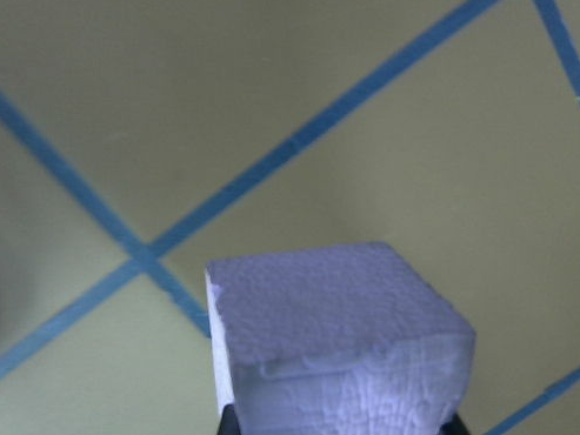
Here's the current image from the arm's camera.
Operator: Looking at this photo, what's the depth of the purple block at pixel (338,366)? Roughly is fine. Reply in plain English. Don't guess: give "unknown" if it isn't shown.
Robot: Close to 5 inches.
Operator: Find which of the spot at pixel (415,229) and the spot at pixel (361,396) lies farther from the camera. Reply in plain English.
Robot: That would be the spot at pixel (415,229).
